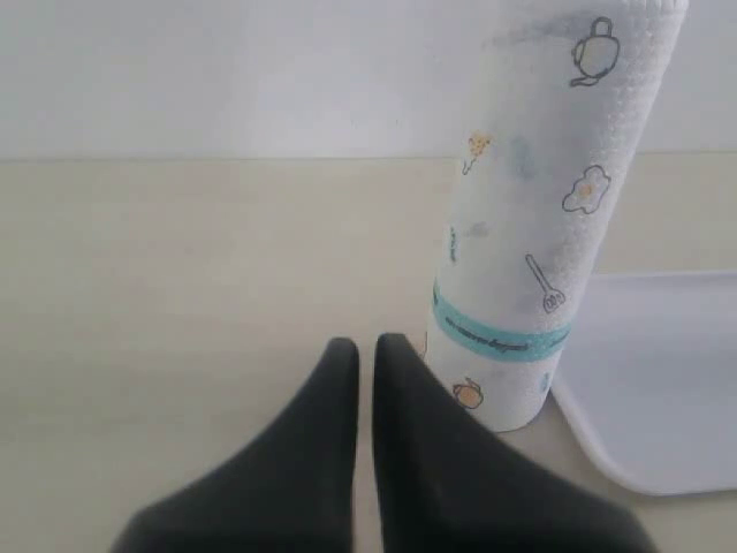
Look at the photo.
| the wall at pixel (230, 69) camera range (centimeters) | 61 |
